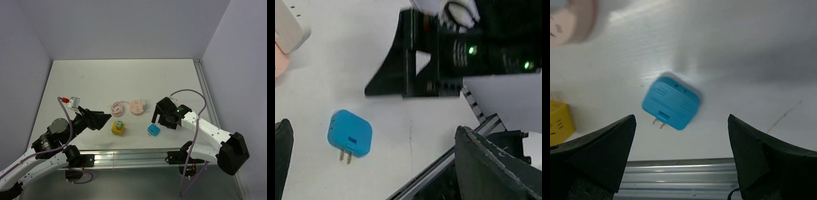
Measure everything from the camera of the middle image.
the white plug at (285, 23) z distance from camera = 0.43 m
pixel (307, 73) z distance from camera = 0.51 m
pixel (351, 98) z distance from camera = 0.55 m
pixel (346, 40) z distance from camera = 0.60 m
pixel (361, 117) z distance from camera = 0.55 m
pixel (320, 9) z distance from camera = 0.59 m
